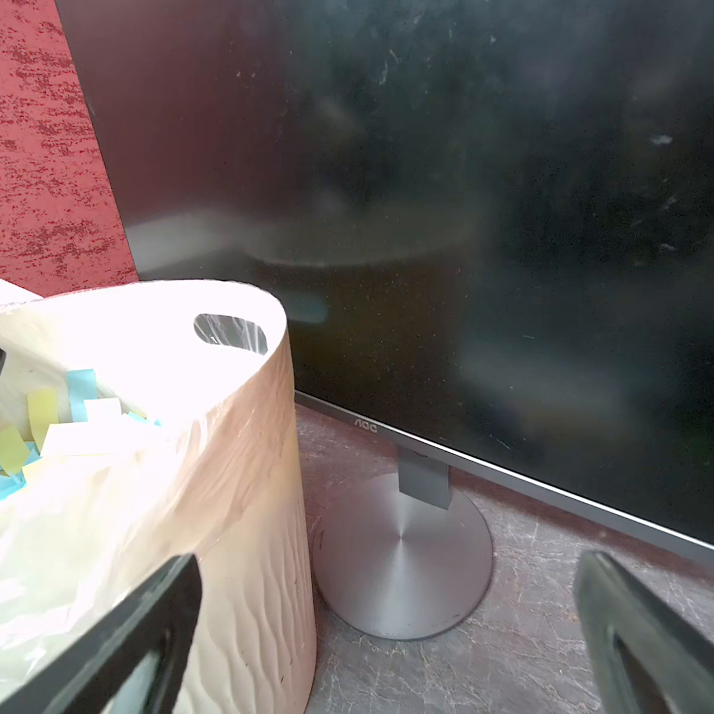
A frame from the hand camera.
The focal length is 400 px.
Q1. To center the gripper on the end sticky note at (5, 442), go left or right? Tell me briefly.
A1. Pretty sure it's left.

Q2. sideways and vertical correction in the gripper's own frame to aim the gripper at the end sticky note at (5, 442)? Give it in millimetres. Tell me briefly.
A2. Go 289 mm left and 107 mm down.

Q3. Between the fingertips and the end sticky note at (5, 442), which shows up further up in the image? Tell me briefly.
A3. The end sticky note at (5, 442) is further up in the image.

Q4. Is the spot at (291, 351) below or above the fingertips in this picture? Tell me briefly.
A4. In the picture, the spot at (291, 351) is above the fingertips.

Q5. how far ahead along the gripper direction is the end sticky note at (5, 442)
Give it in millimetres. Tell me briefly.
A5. That'd be 179 mm.

